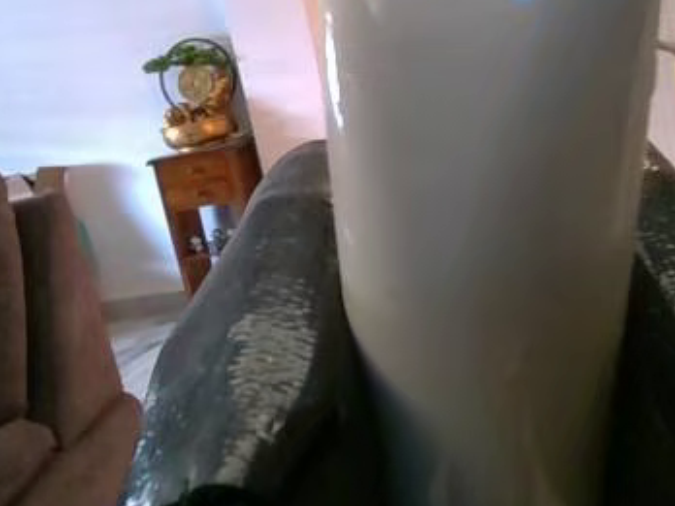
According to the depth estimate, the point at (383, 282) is 2.2 inches from the camera.
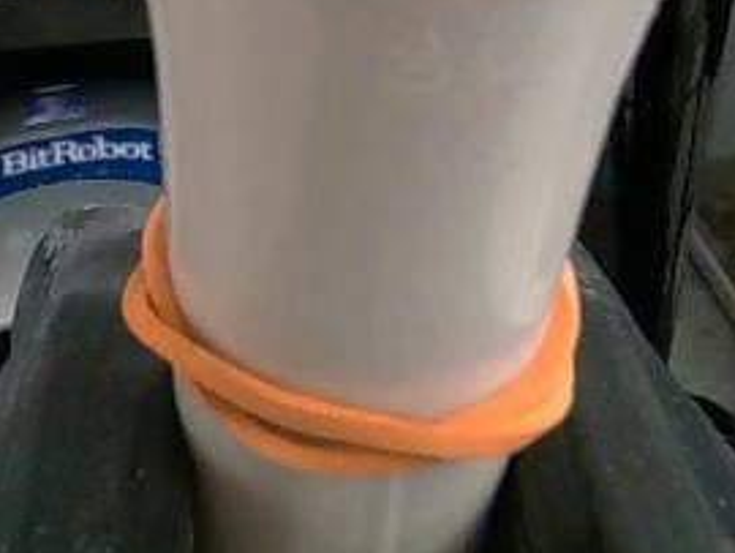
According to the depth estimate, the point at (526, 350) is 2.5 inches from the camera.
